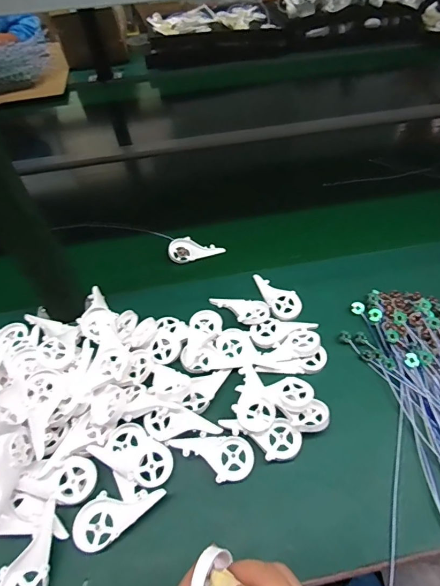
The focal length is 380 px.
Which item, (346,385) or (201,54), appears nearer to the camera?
(346,385)

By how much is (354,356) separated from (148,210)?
131.1 centimetres

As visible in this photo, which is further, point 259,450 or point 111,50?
point 111,50

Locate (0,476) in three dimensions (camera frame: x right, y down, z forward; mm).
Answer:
(-224, 184, 427)

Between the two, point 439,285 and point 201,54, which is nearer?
point 439,285

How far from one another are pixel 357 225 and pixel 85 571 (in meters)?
0.60

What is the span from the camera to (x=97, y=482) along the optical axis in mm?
456

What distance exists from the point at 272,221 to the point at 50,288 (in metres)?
0.39

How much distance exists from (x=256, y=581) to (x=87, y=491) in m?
0.23

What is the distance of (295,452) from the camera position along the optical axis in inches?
18.01

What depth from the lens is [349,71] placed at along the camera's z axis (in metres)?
1.25

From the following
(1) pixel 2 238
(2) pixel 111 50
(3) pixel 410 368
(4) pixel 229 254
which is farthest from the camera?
(1) pixel 2 238

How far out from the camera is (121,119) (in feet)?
4.25

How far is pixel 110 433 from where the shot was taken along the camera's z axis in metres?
0.48

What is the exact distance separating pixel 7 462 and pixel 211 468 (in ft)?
0.70

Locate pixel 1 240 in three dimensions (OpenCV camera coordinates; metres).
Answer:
(-0.914, -0.231, 1.624)

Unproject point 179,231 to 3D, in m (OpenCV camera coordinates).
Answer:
(-0.073, -0.113, 0.687)

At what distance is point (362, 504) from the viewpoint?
17.00 inches

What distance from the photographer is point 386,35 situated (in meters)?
1.17

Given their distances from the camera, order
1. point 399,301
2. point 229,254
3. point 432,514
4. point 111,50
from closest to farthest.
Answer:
point 432,514, point 399,301, point 229,254, point 111,50

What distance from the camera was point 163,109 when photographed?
1282mm

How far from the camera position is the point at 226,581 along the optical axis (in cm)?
29.8

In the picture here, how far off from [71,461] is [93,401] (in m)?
0.07
